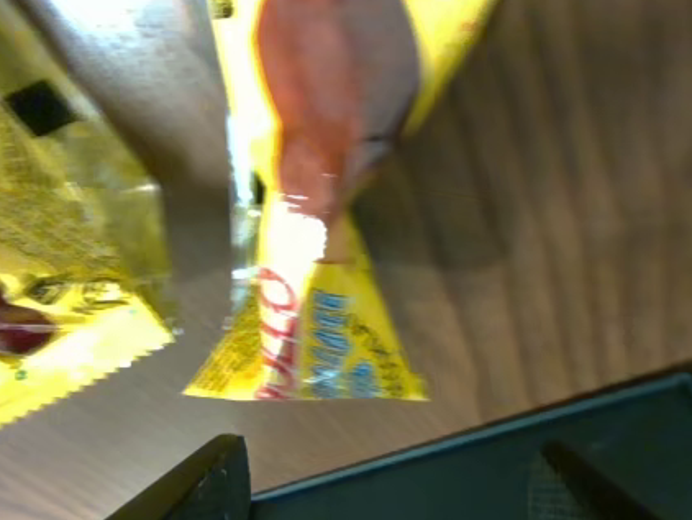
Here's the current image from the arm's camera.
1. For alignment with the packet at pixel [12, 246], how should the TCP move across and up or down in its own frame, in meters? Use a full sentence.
Aligning the claw with the packet at pixel [12, 246] in the gripper's frame takes 0.067 meters left and 0.035 meters up.
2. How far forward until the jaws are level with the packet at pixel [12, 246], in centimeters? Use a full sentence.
Counting only the direction the gripper points, the packet at pixel [12, 246] is ahead of the jaw tips by 1.7 centimeters.
